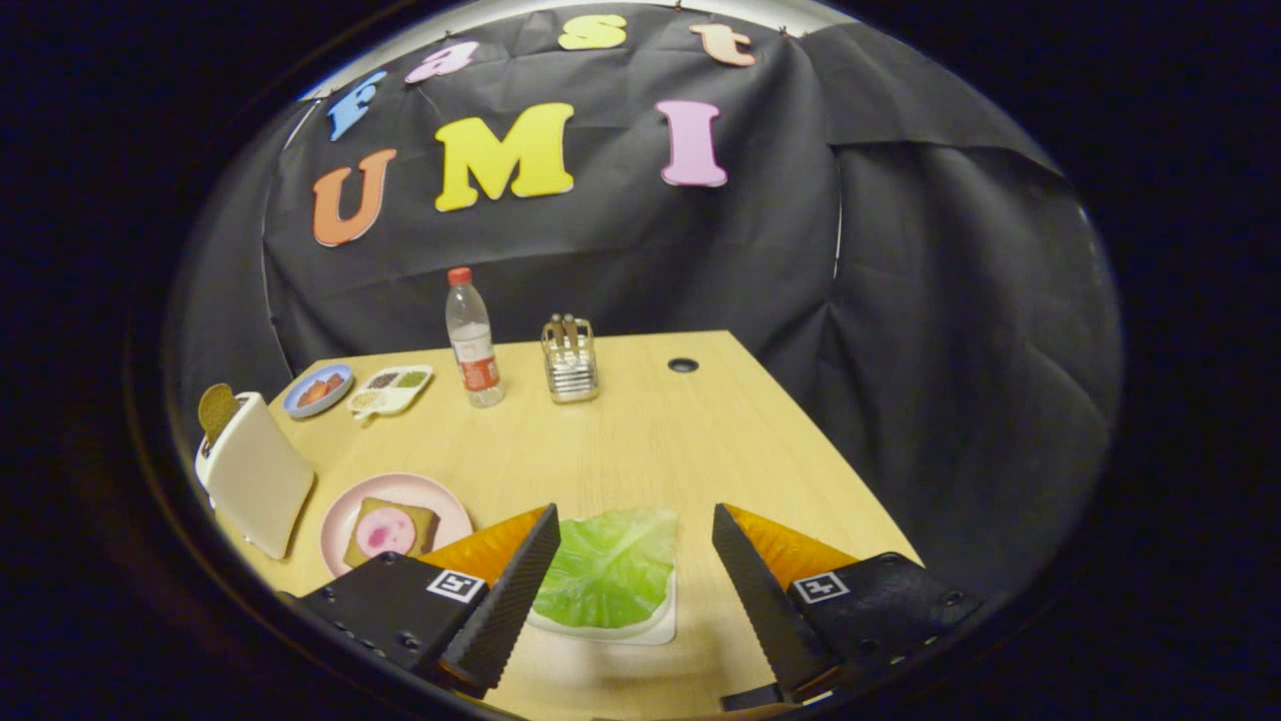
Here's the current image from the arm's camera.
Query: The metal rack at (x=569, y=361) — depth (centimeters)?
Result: Approx. 46.6cm
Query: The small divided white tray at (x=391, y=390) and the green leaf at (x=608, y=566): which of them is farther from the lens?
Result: The small divided white tray
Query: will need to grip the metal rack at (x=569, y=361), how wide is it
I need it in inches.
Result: Approx. 3.0in
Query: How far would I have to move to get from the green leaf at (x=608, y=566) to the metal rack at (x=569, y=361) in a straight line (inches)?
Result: Approx. 13.0in
